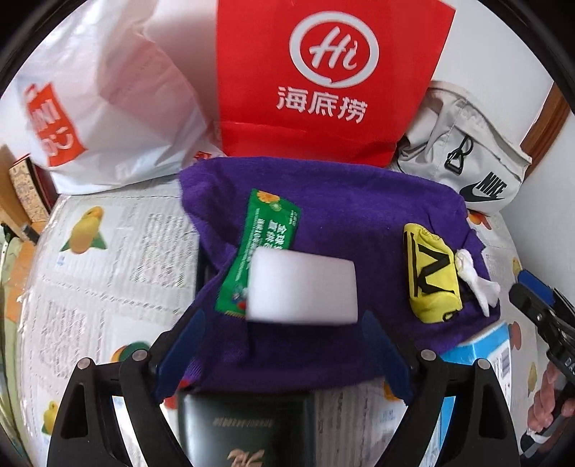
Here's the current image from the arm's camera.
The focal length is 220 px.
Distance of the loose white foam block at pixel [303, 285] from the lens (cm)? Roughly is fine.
Along the camera's viewing axis, the loose white foam block at pixel [303, 285] is 15 cm out.
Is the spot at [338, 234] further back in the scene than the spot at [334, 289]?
yes
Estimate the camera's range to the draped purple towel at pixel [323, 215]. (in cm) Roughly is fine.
Along the camera's viewing axis, the draped purple towel at pixel [323, 215] is 23 cm out.
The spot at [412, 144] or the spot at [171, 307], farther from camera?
Between the spot at [412, 144] and the spot at [171, 307], the one lying at greater depth is the spot at [412, 144].
